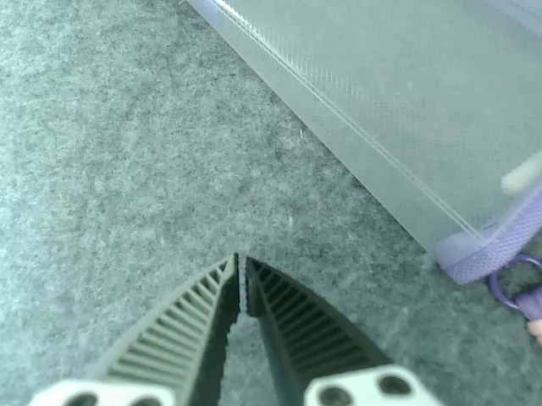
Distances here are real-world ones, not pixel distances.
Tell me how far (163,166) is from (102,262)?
2.03 inches

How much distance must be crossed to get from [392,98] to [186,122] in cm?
10.0

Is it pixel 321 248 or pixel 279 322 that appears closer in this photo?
pixel 279 322

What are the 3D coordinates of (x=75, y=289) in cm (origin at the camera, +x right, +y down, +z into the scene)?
(-8.2, 4.0, 16.9)

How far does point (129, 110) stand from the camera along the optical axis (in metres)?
0.195

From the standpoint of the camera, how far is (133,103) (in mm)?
196

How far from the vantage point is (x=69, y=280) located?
171mm

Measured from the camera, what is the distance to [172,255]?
0.562 feet

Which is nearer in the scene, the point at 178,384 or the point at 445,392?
the point at 178,384

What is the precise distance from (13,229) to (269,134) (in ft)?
0.417

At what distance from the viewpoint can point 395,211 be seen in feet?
0.549

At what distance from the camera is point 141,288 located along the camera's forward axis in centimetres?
16.8

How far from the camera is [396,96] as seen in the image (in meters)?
0.182

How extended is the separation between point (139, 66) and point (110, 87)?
0.73 inches

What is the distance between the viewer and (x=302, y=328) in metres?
0.096

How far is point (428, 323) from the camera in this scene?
0.505 feet

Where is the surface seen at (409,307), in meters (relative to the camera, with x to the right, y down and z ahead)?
(0.059, 0.044, 0.156)

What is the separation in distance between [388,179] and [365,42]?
7.3 centimetres

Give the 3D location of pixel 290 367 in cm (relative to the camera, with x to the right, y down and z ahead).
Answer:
(0.6, 3.7, 8.4)

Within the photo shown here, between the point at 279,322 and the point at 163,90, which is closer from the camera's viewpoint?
the point at 279,322

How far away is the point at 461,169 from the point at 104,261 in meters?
0.162
